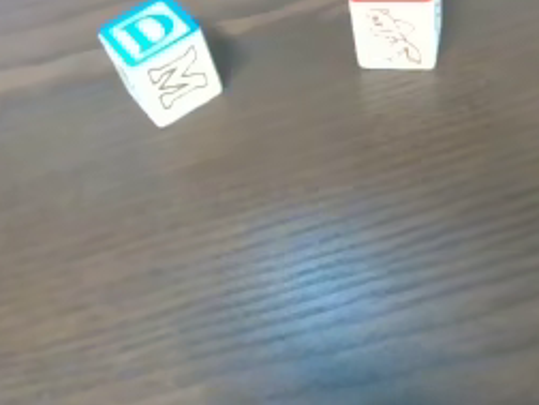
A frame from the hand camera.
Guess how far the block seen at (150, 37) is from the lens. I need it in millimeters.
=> 247 millimeters.
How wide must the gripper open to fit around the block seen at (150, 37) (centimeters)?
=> 3 centimeters.
